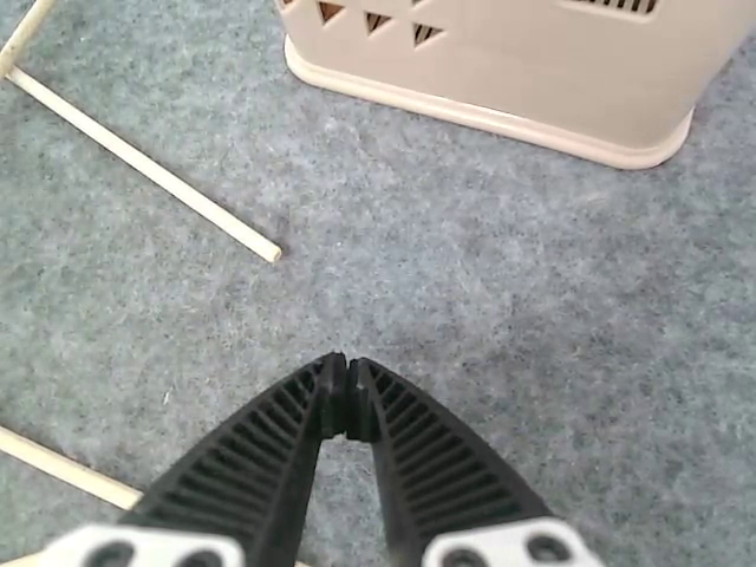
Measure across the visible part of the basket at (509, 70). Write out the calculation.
Physical size ≈ 12.7 cm
Edges: (313, 85), (706, 85)
Size in pixels = 706 - 313 = 393 px
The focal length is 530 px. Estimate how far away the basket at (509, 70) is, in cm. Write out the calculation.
Distance = focal length × physical size / size in pixels = 530 × 12.7 / 393 = 17.1 cm
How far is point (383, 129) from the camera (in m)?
0.190
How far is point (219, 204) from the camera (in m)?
0.186
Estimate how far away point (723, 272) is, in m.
0.162
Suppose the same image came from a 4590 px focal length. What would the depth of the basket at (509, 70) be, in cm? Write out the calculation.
Distance = focal length × physical size / size in pixels = 4590 × 12.7 / 393 = 148.3 cm
